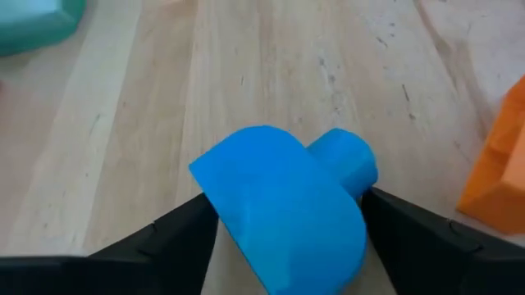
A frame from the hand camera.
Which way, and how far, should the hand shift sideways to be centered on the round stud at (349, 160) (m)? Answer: Right 0.018 m
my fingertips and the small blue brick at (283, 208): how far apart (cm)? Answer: Approx. 3.5 cm
